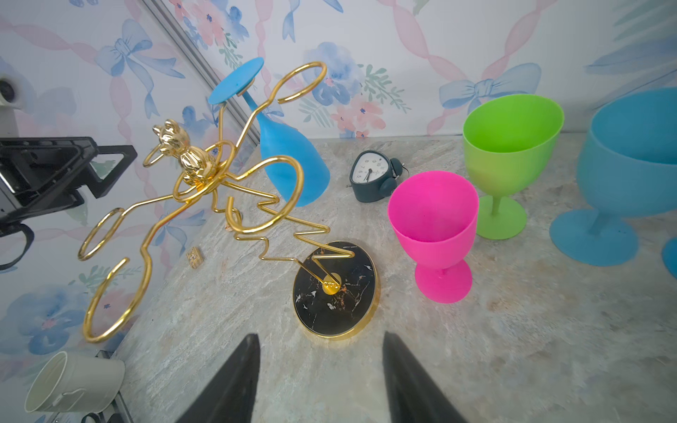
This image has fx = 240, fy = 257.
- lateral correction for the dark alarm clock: Right
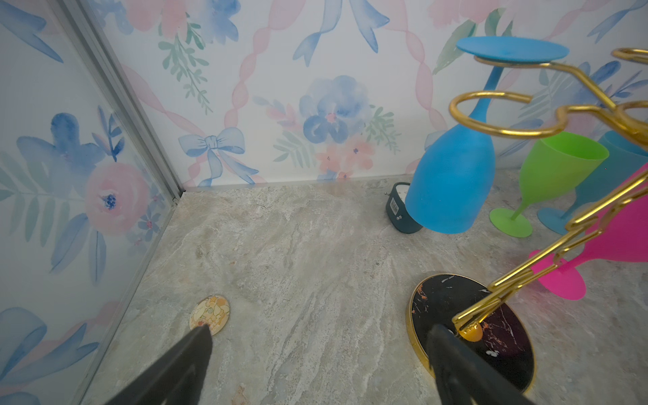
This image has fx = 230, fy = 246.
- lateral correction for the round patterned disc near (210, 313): Left
